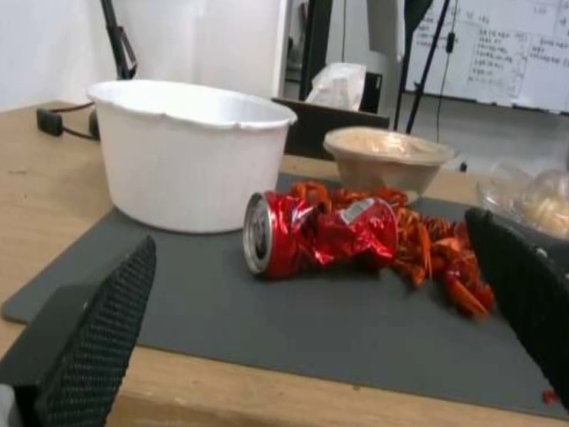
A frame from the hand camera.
Which sits further from the lens, the surface at x=427, y=180 or the white bowl seen at x=189, y=153?
=> the surface at x=427, y=180
depth from camera for the can seen at x=320, y=233
Report lengths in millimetres. No need to be exact.
=> 315 mm
Next: the surface at x=566, y=130 or the surface at x=90, y=140, which is closer to the camera?
=> the surface at x=90, y=140
distance from the white bowl seen at x=189, y=153 to the can seen at x=320, y=233? Report lengths in millimetres. No need to be exact.
=> 125 mm
the depth at the surface at x=507, y=262? Report lengths in millimetres. No need to be exact.
=> 102 mm
Which one is more distant from the lens: the surface at x=478, y=316 or the surface at x=46, y=130?
=> the surface at x=46, y=130
Estimate the camera's range to the surface at x=315, y=113. Report lengths in millimetres. No need to be exact.
=> 693 mm
From the surface at x=478, y=316, how far is the surface at x=46, y=130? Report lengths in millimetres. No need to be exact.
=> 628 mm
